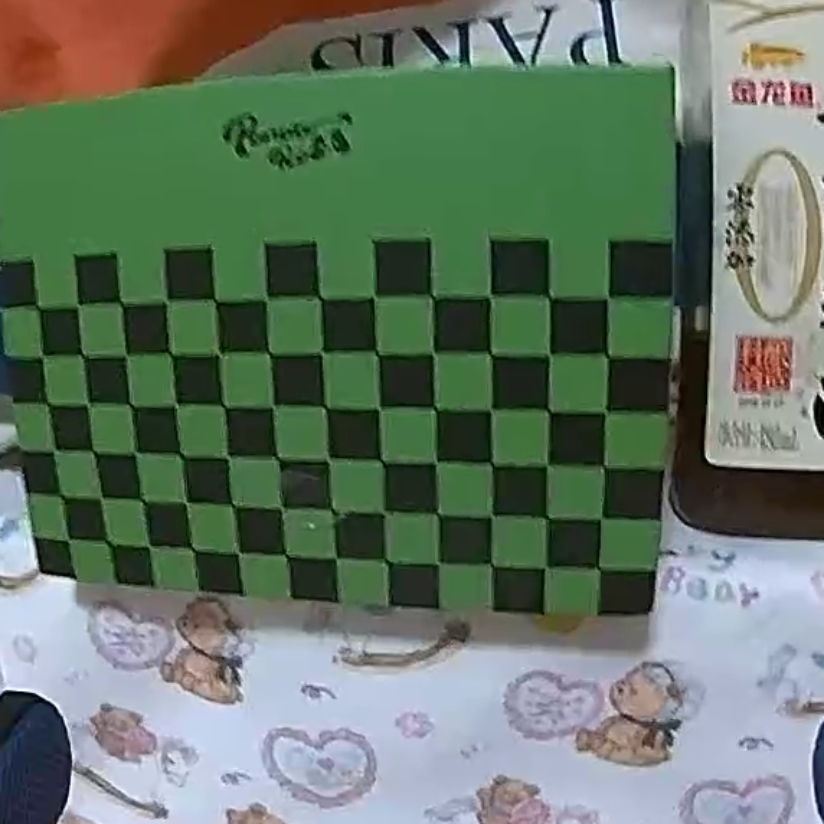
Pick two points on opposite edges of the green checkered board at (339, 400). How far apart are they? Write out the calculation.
Real span ≈ 13.3 cm
Edges: (333, 73), (343, 606)
Span in pixels = sqrt((343 - 333)^2 + (606 - 73)^2) = 533 px
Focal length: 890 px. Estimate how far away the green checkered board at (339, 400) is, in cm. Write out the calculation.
Distance = focal length * real span / span in pixels = 890 * 13.3 / 533 = 22.2 cm
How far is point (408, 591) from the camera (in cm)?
22.4
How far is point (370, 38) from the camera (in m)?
0.320
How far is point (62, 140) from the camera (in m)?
0.203
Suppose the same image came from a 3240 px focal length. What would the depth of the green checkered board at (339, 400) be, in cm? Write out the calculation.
Distance = focal length * real span / span in pixels = 3240 * 13.3 / 533 = 80.8 cm
